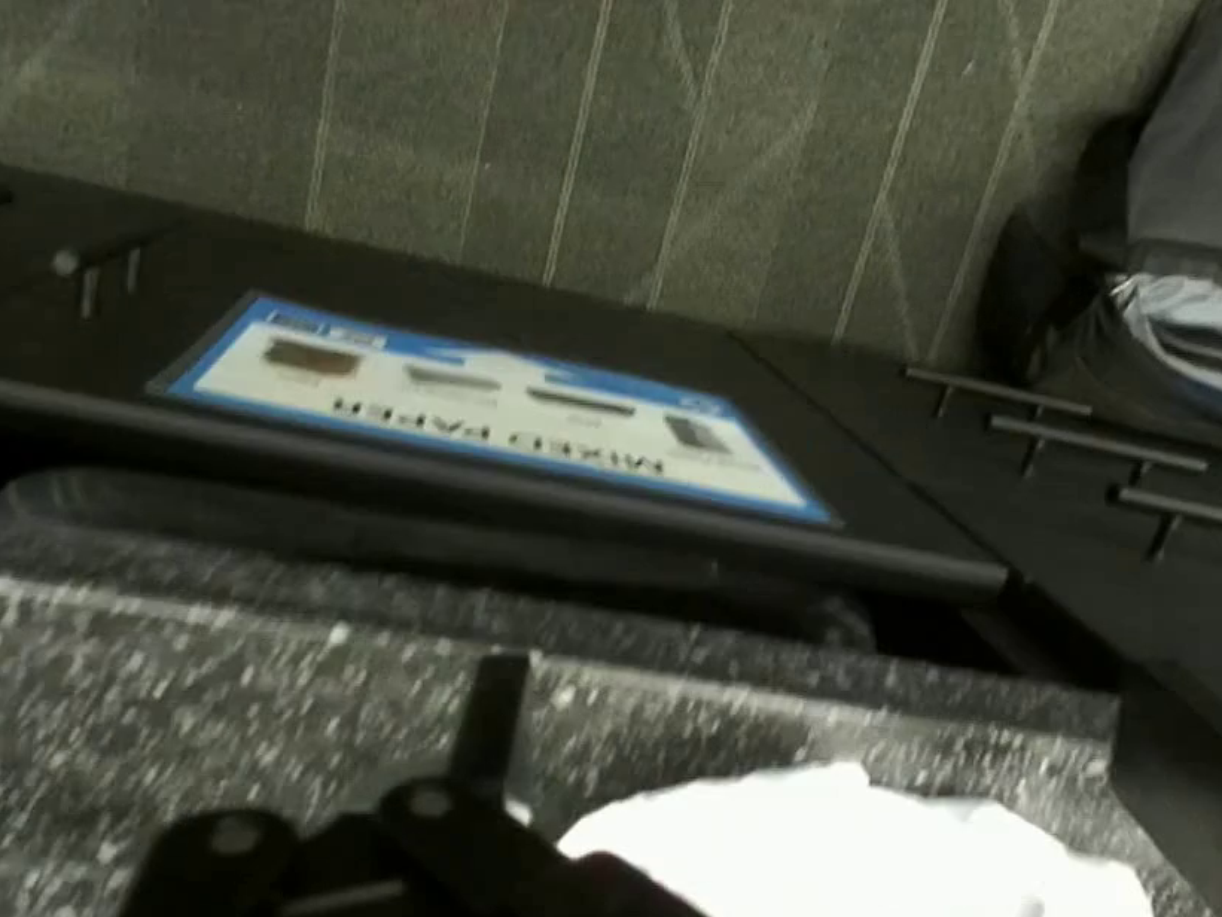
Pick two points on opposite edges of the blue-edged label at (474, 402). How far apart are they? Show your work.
True span: about 28.6 cm
Opposite edges: (202, 343), (790, 471)
Apparent span = sqrt((790 - 202)^2 + (471 - 343)^2) = 602 px
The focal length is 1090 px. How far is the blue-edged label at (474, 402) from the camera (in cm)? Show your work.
Depth = focal length * true span / apparent span = 1090 * 28.6 / 602 = 51.8 cm
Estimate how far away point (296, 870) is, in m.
0.108
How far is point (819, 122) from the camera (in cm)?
106.0
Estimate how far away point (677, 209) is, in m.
1.072
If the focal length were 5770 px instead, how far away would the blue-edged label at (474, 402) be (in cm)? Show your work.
Depth = focal length * true span / apparent span = 5770 * 28.6 / 602 = 274.1 cm
